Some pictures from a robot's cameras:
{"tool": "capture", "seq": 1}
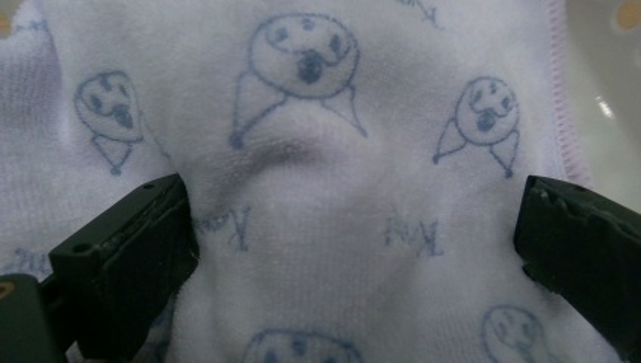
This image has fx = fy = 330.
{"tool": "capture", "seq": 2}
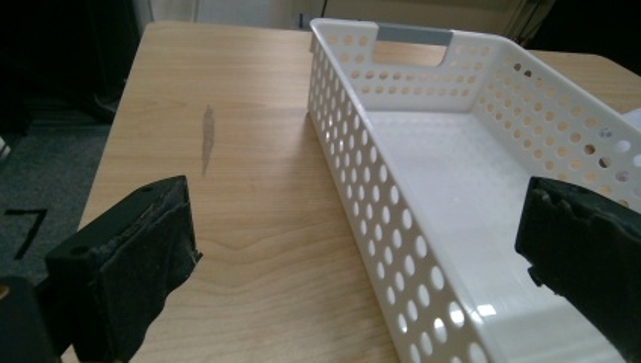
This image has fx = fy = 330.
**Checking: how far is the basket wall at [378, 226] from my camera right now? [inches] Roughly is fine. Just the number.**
7

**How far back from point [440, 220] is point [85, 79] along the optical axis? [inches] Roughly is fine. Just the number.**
34

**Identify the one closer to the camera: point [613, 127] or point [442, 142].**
point [613, 127]

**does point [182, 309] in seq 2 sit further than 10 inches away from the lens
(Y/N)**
N

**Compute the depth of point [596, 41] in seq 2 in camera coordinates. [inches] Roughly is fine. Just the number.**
47

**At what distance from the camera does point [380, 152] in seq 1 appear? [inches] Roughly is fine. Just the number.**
3

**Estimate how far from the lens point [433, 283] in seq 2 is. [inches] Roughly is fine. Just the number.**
5

